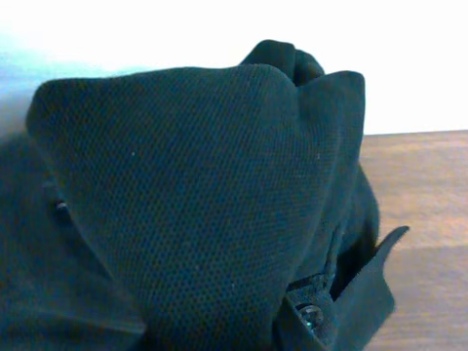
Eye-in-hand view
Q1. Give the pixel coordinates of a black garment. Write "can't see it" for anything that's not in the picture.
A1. <191, 195>

